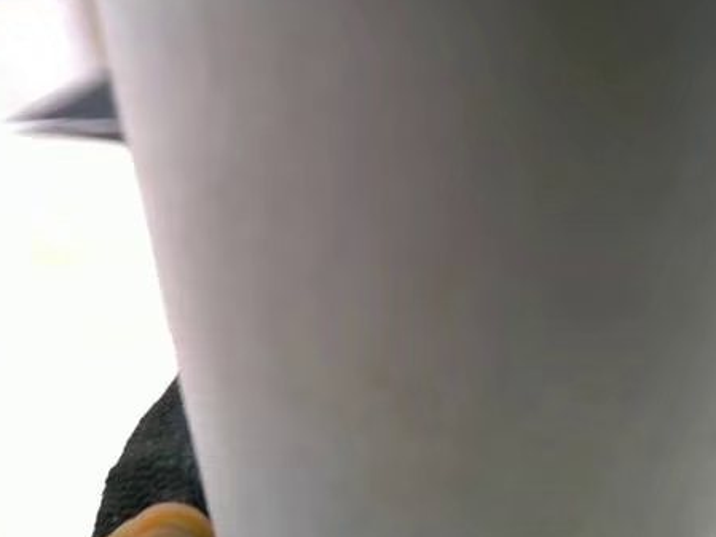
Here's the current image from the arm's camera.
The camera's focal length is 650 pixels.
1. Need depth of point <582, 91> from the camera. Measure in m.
Point <582, 91> lies at roughly 0.04 meters from the camera.
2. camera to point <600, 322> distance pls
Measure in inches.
From the lens, point <600, 322> is about 2 inches away.
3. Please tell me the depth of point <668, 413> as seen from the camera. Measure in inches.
The distance between the lens and point <668, 413> is 2 inches.
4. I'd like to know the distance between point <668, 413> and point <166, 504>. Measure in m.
The real-world distance between point <668, 413> and point <166, 504> is approximately 0.05 meters.
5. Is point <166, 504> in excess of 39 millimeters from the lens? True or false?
true
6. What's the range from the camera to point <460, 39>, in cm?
Point <460, 39> appears at a camera distance of 4 centimeters.
